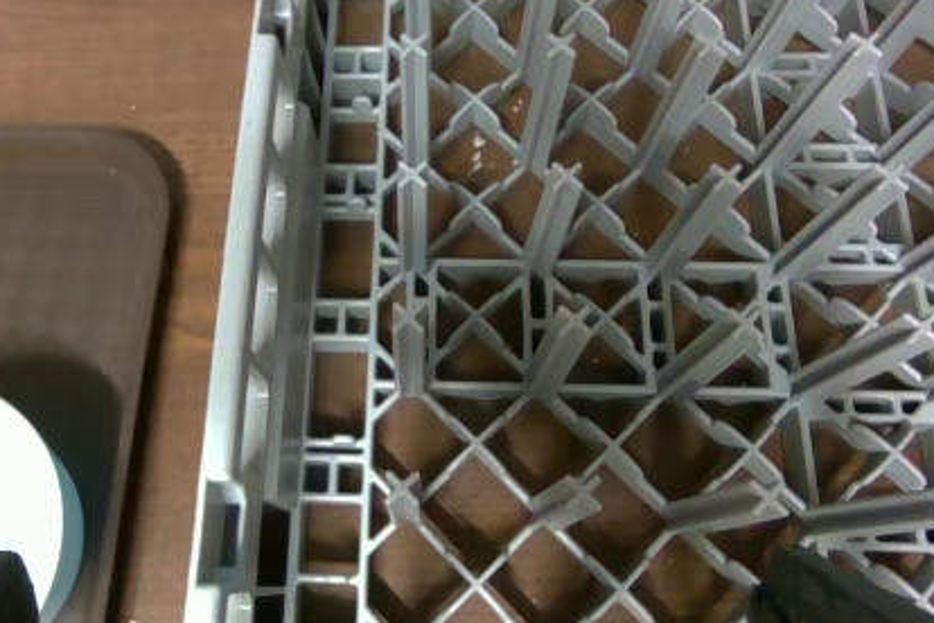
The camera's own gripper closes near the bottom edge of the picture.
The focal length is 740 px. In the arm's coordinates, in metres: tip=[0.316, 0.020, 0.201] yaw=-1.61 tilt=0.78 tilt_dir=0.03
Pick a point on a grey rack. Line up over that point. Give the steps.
Grey rack: at (666, 278)
Where the gripper would land: (415, 613)
Gap right in the picture ~ 0.108 m
Gap up in the picture ~ 0.134 m
Picture right, in the arm's axes = (cos(yaw), sin(yaw)) = (cos(-1.61), sin(-1.61)) = (-0.039, -0.999)
Picture up, in the arm's axes = (-sin(yaw), cos(yaw)) = (0.999, -0.039)
Move = gap right * picture right + gap up * picture up = 0.108 * (-0.039, -0.999) + 0.134 * (0.999, -0.039) = (0.130, -0.113) m
Target = tip + move = (0.316, 0.020) + (0.130, -0.113) = (0.446, -0.093) m
Length of the move = sqrt(0.130**2 + (-0.113)**2) = 0.172 m
Already lined up (within 0.02 m)? 0.172 >= 0.02, so no
